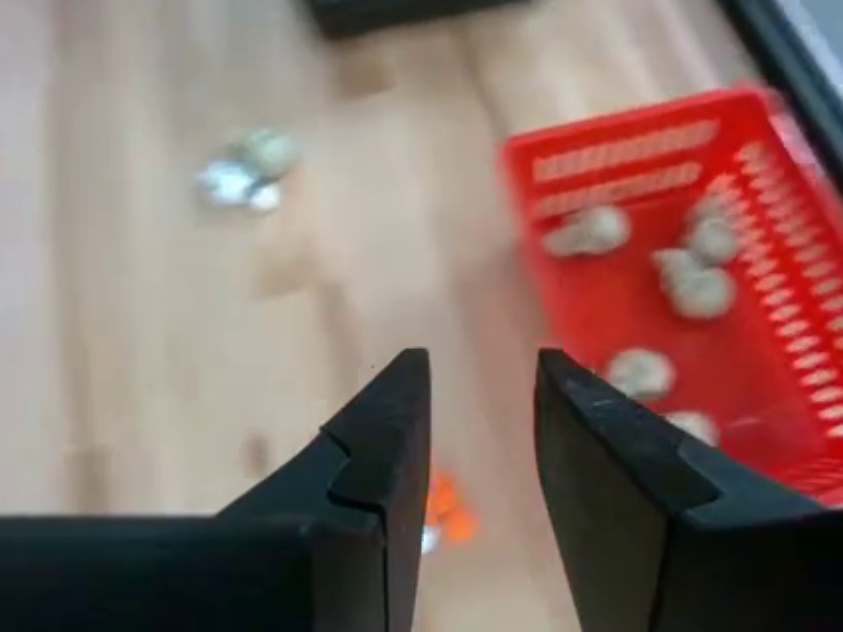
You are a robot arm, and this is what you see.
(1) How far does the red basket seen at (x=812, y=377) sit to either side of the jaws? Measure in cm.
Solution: 13.9cm to the right
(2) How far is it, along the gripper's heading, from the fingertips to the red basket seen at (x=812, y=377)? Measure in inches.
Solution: 5.0in
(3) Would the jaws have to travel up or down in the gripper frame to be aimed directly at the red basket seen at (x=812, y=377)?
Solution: down
